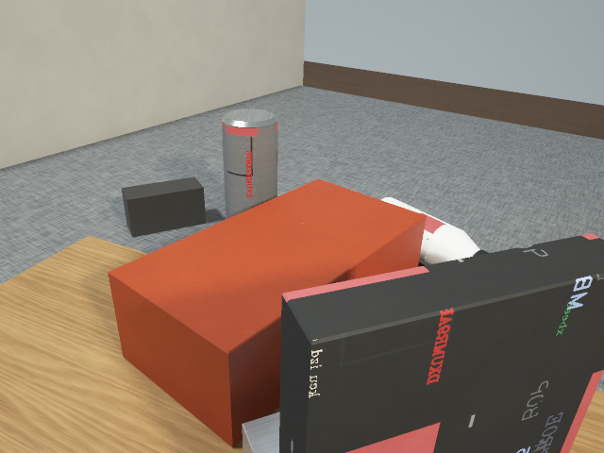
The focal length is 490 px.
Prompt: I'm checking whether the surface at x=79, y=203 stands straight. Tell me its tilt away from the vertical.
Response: 90 degrees

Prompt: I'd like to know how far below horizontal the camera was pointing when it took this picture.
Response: 28 degrees

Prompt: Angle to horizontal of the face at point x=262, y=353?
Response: 90 degrees

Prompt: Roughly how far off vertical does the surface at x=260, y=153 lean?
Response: 0 degrees

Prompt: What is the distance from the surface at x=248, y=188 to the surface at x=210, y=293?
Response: 177mm

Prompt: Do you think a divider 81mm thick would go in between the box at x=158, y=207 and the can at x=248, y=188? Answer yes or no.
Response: no

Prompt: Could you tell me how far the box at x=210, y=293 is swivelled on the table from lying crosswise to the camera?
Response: 50 degrees

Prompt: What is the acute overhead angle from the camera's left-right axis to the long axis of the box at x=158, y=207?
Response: 27 degrees

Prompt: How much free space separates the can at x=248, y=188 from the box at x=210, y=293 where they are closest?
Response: 30mm

